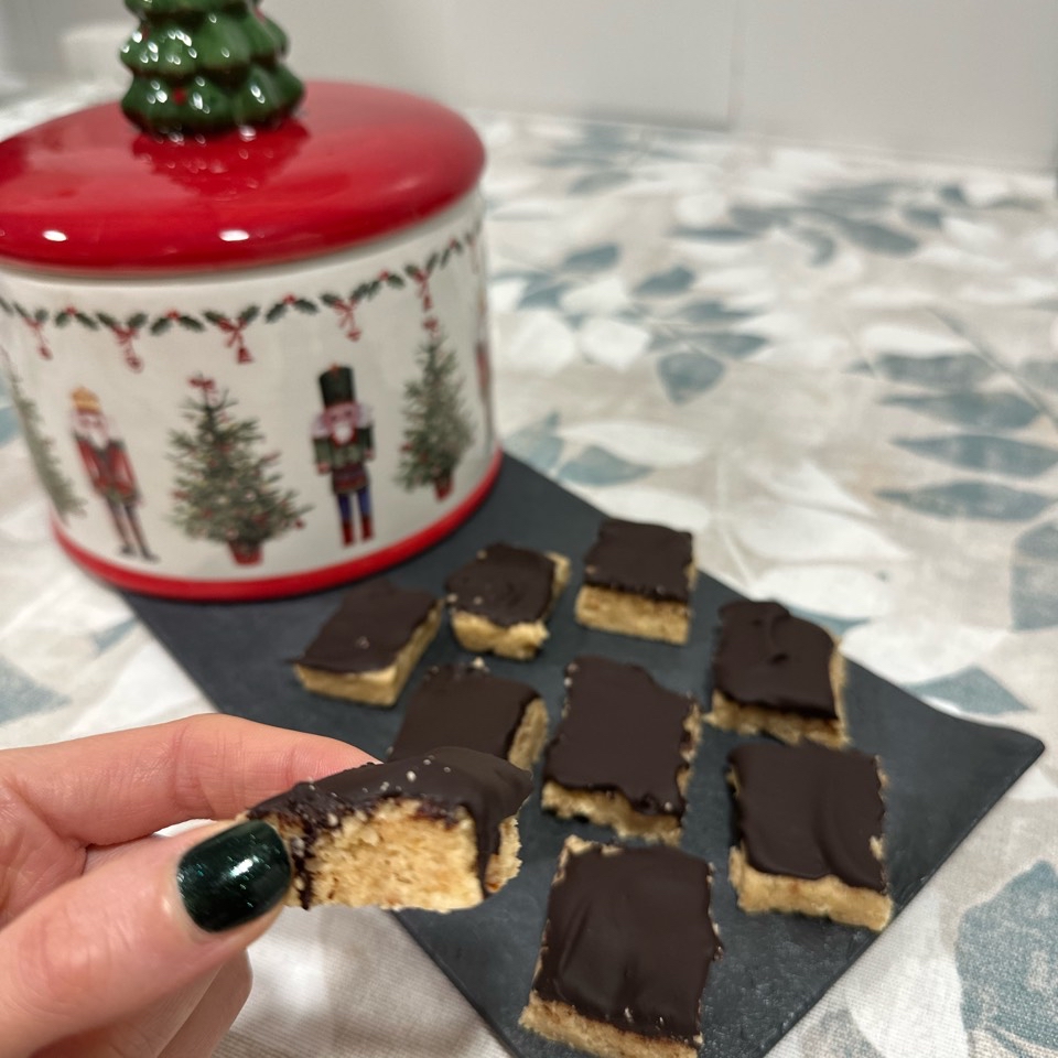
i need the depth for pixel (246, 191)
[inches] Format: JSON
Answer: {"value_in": 10.6}
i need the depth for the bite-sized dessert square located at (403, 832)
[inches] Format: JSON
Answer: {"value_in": 7.5}
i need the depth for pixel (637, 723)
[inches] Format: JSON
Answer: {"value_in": 10.4}
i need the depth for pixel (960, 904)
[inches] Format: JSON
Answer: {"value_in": 9.6}
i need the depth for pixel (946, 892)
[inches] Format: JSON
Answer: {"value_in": 9.7}
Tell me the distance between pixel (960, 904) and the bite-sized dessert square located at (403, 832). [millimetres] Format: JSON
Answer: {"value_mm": 107}
